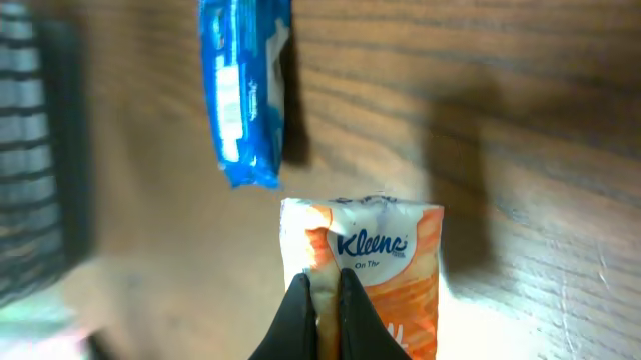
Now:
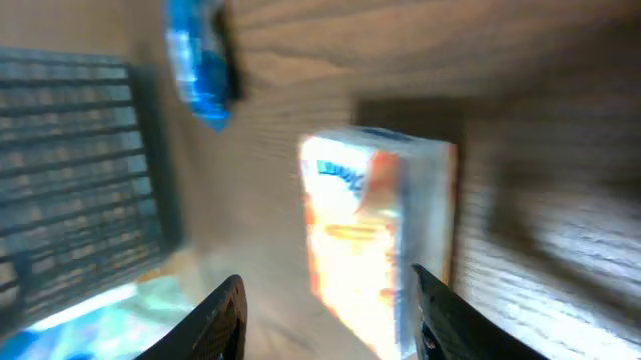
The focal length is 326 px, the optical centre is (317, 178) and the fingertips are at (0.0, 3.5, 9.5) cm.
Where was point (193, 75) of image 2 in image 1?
[242, 130]
